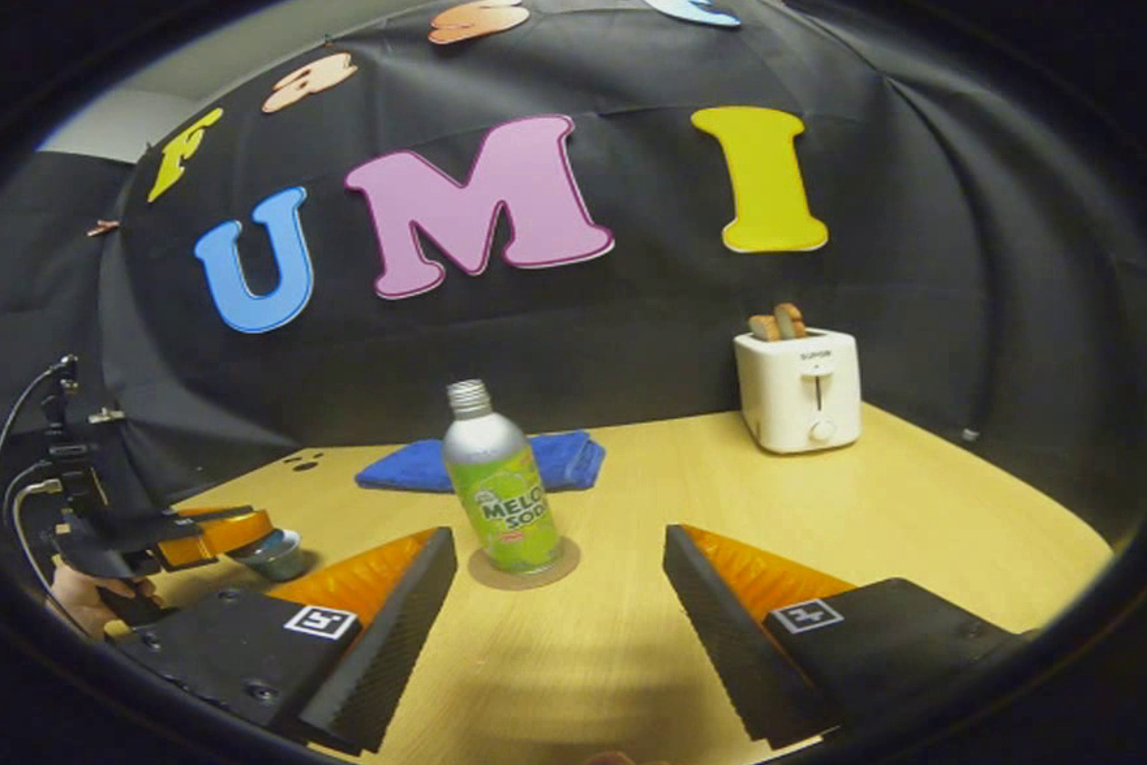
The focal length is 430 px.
Q1. Judging by the image, how wide do you think the bottle is in mm?
A1. 64 mm

